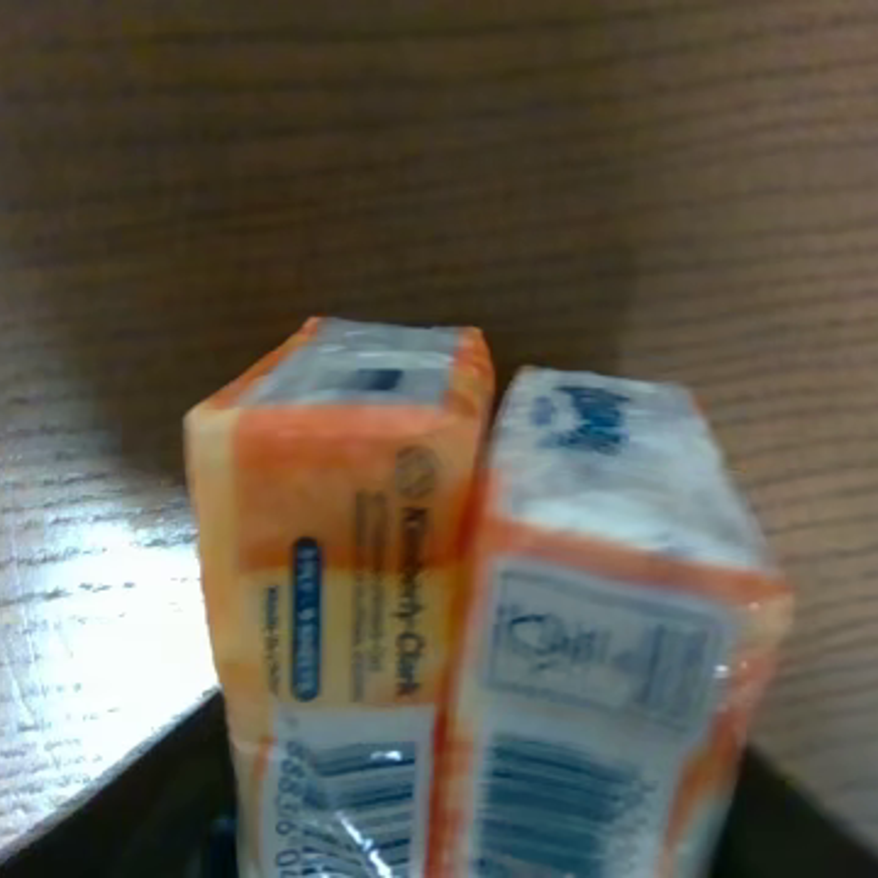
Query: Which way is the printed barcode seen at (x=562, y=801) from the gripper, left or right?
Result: Should be right.
